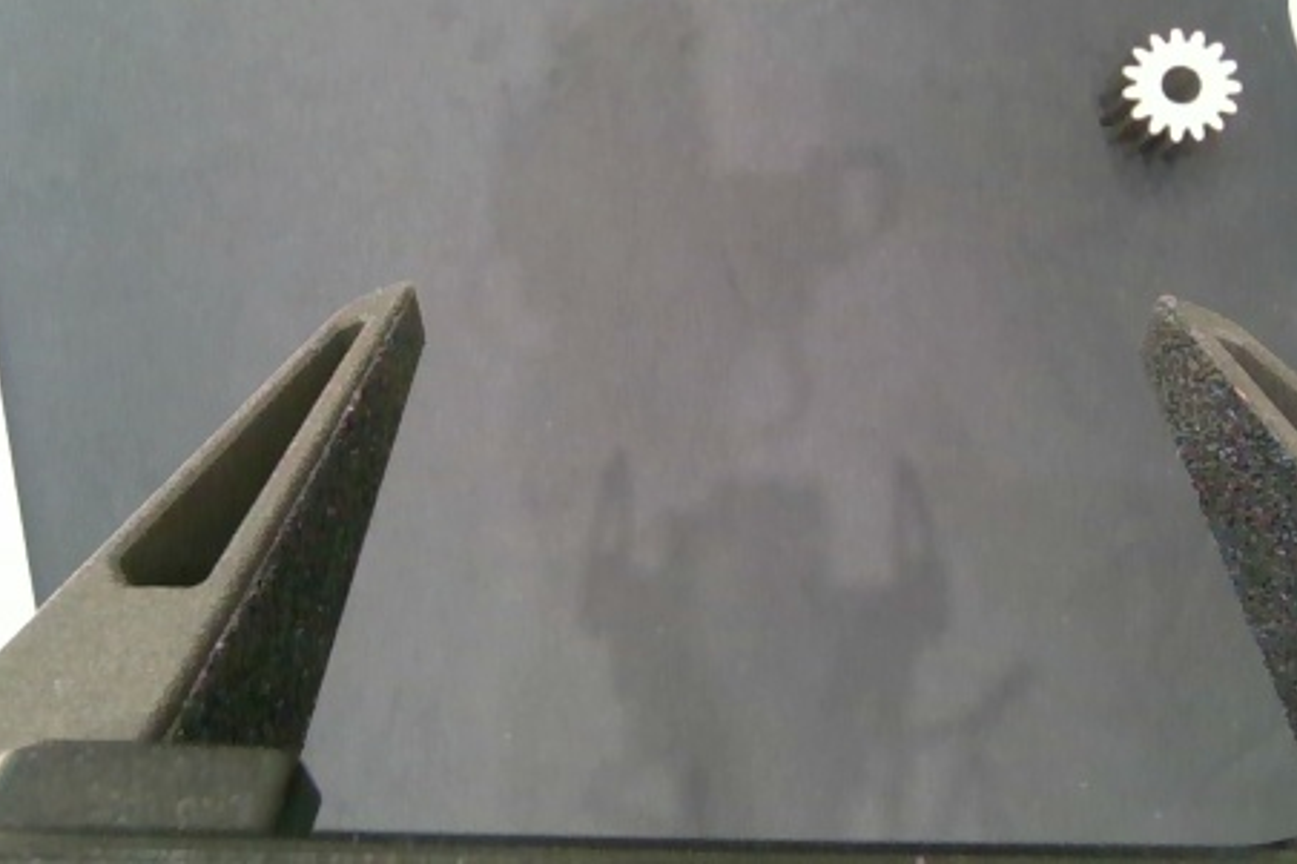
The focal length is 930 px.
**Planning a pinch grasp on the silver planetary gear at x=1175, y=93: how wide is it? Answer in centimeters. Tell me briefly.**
roughly 4.1 cm

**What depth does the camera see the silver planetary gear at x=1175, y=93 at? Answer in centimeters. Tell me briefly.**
It's about 35.3 cm away.

